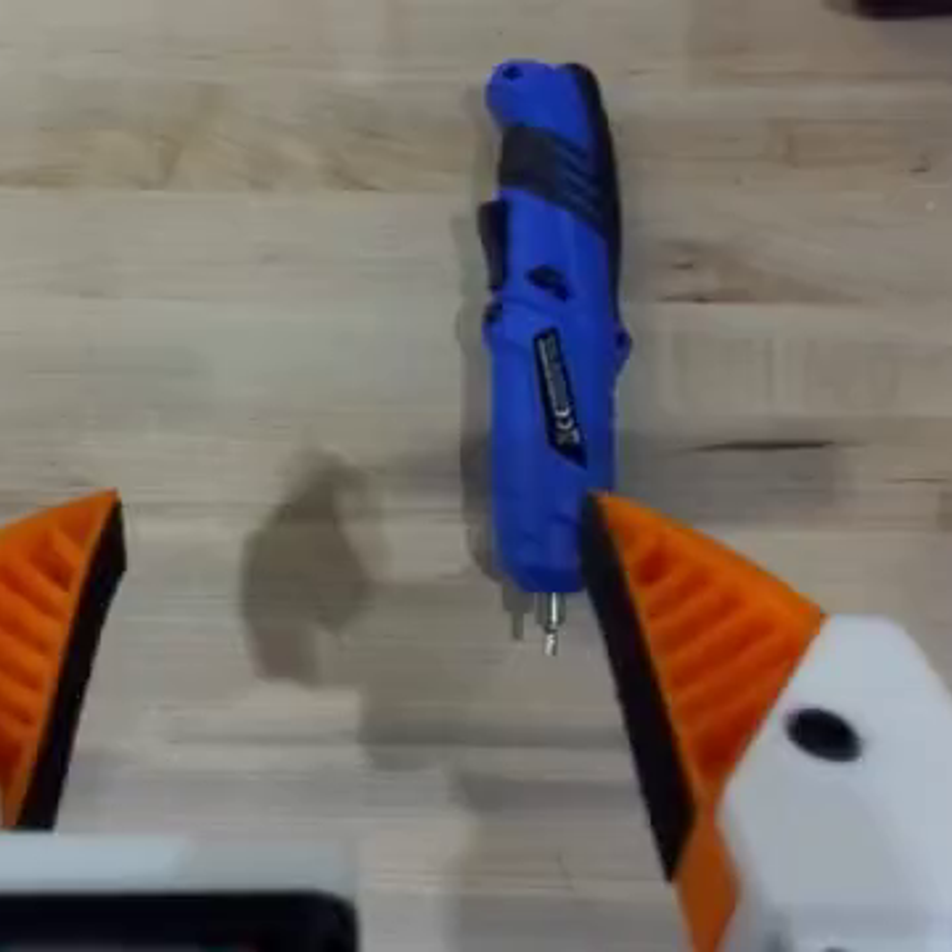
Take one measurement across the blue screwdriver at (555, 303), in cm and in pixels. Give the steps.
Actual size: about 20.0 cm
Edges: (546, 65), (567, 594)
Size in pixels = sqrt((567 - 546)^2 + (594 - 65)^2) = 529 px
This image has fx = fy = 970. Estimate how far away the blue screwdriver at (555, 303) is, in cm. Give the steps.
Depth = focal length * actual size / size in pixels = 970 * 20.0 / 529 = 36.7 cm
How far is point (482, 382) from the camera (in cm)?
39.8
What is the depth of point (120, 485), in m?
0.399
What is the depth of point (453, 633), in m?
0.392
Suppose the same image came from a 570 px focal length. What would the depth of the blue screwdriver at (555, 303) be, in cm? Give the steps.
Depth = focal length * actual size / size in pixels = 570 * 20.0 / 529 = 21.6 cm
